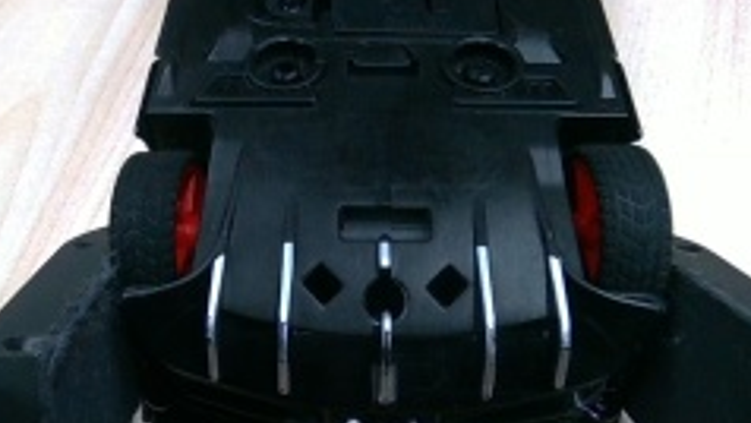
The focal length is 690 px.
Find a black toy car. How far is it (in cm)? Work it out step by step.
Pixel: (392, 238)
Endpoints: (118, 184), (661, 184)
Apparent size = 661 - 118 = 543 px
Actual size: about 6.1 cm
Depth = focal length * actual size / apparent size = 690 * 6.1 / 543 = 7.8 cm
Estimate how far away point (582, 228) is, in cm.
7.8
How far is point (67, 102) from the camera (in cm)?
14.8
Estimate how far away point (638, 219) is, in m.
0.07
